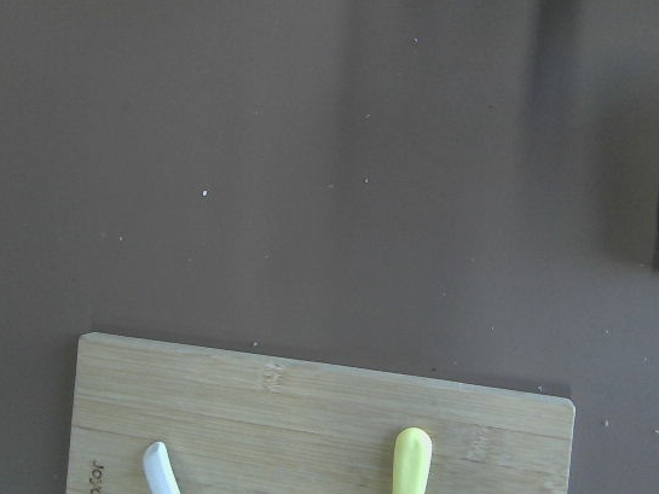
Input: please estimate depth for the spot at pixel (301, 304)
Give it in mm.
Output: 375 millimeters
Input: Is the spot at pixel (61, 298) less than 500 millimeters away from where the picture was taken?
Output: yes
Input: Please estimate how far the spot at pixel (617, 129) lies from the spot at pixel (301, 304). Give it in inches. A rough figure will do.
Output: 9 inches
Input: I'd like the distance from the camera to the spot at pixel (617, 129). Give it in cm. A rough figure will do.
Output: 33 centimeters
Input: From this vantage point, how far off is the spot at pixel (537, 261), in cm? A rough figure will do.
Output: 34 centimeters
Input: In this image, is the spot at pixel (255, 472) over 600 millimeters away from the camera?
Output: no
